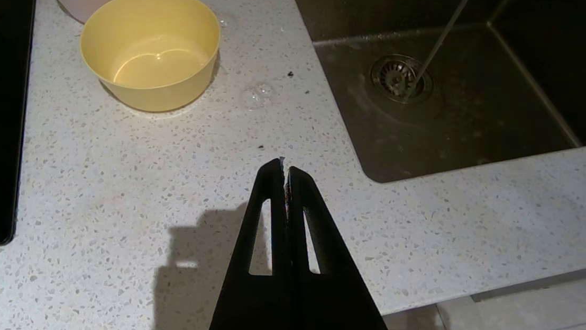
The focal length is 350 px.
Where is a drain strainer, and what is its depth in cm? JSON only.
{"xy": [396, 68], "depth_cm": 65.8}
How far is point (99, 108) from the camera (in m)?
0.32
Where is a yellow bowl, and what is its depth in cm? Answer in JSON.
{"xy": [149, 37], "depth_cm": 36.4}
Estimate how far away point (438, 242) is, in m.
0.28
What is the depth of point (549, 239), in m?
0.29
